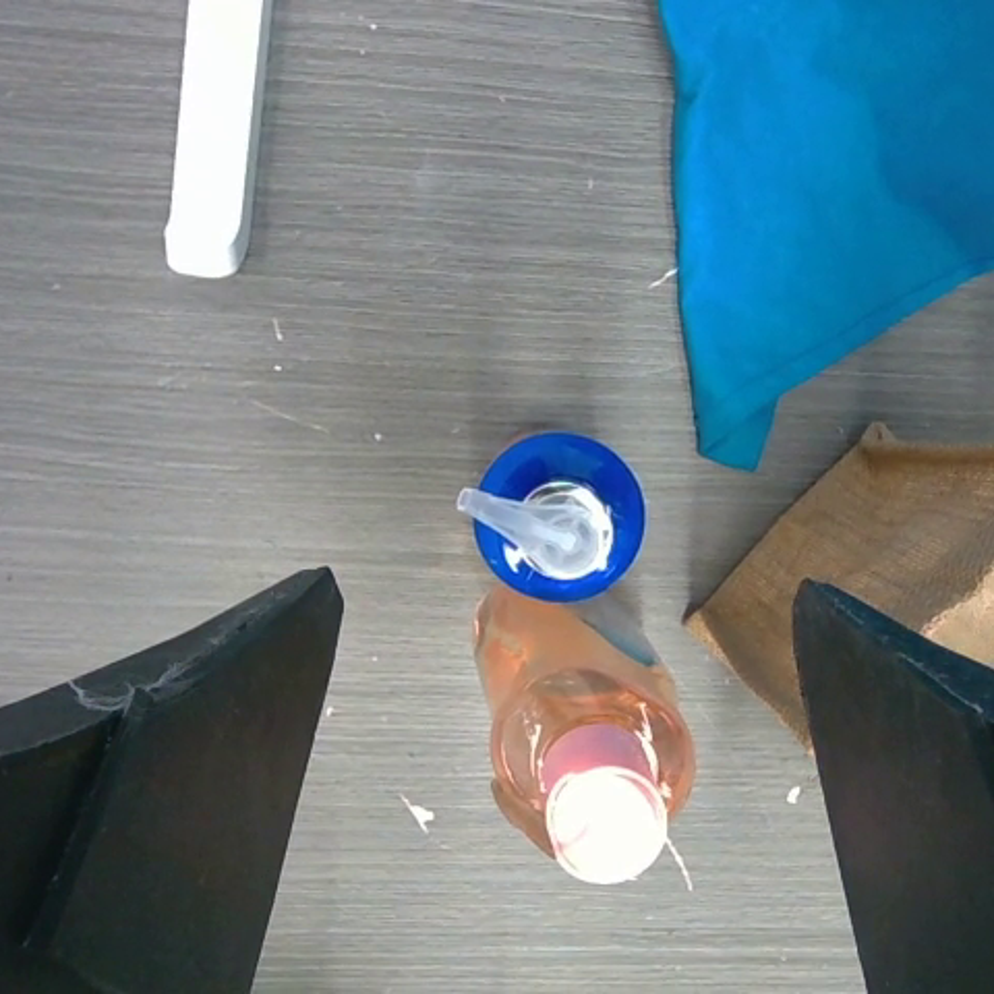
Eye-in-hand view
Query: how much to nudge the hand left or right for the teal garment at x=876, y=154
(Unit: centimetres) A rough figure will do.
Result: 14 to the right
Query: What is the remaining forward travel for the fingers to reach the teal garment in centimetres? A rough figure will do.
Result: 28
